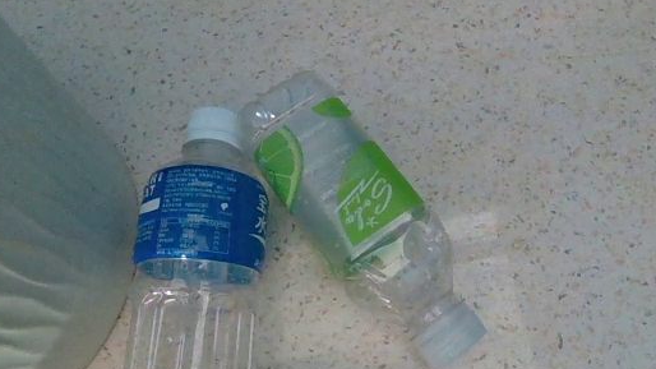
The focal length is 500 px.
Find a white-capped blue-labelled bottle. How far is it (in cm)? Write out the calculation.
Position in the image: (199, 253)
Edges: (135, 263), (260, 272)
Apparent span = sqrt((260 - 135)^2 + (272 - 263)^2) = 125 px
True span: about 5.8 cm
Distance from the camera = focal length * true span / apparent span = 500 * 5.8 / 125 = 23.2 cm
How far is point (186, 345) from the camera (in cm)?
21.6
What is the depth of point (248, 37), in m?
0.335
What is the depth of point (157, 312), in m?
0.219
